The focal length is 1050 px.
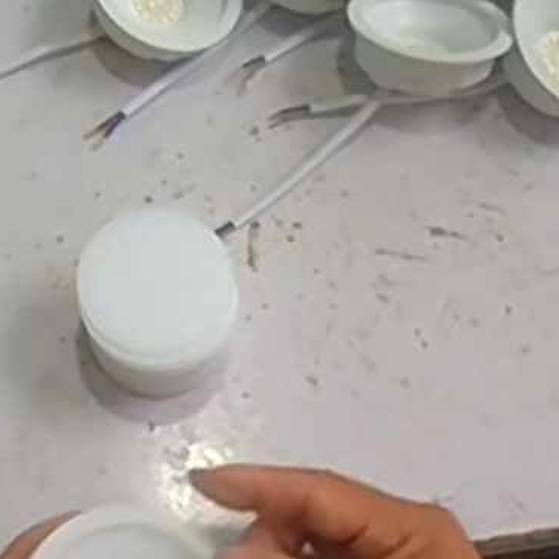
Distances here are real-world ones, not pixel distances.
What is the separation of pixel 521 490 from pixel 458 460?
26 millimetres

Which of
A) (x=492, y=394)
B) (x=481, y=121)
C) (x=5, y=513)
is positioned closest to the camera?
(x=5, y=513)

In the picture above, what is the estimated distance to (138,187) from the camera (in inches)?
18.43

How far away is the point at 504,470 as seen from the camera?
43.5cm

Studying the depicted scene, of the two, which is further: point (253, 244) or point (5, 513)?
point (253, 244)

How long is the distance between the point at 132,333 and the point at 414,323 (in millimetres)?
127

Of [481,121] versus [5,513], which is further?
[481,121]

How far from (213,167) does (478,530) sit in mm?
190

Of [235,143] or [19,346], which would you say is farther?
[235,143]

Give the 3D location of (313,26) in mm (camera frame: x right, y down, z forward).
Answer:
(16, -121, 505)

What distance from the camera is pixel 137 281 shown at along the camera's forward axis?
0.400 meters

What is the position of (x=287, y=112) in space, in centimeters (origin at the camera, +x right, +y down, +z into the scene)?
(0.3, -7.8, 49.0)

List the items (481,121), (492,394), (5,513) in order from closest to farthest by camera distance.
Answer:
1. (5,513)
2. (492,394)
3. (481,121)

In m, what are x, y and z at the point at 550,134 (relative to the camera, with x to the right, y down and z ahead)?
(0.124, -0.067, 0.502)

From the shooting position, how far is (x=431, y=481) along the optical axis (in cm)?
43.2

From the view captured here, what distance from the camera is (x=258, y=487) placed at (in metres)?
0.360

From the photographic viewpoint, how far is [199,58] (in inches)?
19.50

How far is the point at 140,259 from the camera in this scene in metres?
0.401

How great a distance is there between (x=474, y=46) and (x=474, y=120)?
0.114 ft

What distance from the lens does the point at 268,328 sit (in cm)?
45.0

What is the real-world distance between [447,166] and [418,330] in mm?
82

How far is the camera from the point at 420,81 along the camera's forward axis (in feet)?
1.548

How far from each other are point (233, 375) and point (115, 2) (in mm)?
174
